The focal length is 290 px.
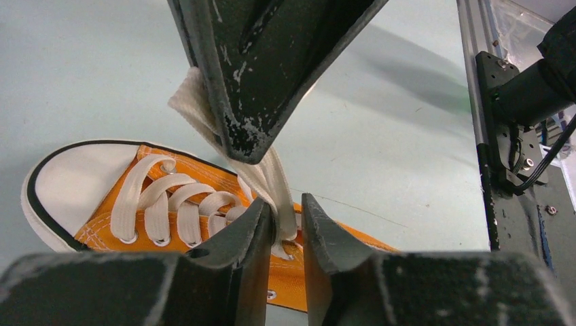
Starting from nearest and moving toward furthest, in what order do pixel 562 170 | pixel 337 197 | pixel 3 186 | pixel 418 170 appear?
1. pixel 3 186
2. pixel 337 197
3. pixel 418 170
4. pixel 562 170

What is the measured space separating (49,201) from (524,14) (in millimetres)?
738

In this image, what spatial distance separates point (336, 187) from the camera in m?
0.259

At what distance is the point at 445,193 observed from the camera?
29.5 centimetres

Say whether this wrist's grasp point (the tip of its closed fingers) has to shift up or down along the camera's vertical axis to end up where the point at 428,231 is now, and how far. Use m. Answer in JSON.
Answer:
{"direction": "down", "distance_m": 0.045}

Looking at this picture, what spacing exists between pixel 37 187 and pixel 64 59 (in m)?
0.135

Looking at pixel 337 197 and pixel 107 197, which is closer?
pixel 107 197

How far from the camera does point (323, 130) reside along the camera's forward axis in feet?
0.926

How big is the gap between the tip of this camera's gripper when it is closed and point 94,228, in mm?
101

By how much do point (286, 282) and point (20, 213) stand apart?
0.560 feet

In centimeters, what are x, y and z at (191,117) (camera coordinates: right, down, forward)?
(-2.8, -1.3, 8.2)

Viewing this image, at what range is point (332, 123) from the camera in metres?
0.289

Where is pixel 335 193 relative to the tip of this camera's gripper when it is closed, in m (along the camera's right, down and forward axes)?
(0.043, 0.008, 0.107)

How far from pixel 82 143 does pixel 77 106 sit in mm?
68

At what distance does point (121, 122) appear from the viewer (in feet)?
0.739

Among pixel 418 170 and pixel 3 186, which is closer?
pixel 3 186

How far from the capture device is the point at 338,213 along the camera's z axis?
24.9 cm

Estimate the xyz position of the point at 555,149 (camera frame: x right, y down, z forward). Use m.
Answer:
(0.296, -0.016, 0.323)

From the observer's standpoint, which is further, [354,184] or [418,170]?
[418,170]

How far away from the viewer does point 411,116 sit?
0.330m

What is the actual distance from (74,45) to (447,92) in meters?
0.403

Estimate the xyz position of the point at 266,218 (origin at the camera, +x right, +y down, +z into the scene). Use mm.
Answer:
(-9, 21, 111)

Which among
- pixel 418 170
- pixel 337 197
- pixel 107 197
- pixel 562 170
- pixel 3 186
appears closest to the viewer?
pixel 107 197

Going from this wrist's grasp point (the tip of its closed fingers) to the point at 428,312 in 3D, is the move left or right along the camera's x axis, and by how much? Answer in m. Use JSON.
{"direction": "right", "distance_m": 0.017}

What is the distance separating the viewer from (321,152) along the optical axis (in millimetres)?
270

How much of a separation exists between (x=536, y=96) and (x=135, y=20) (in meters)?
0.430

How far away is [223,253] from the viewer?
0.243 feet
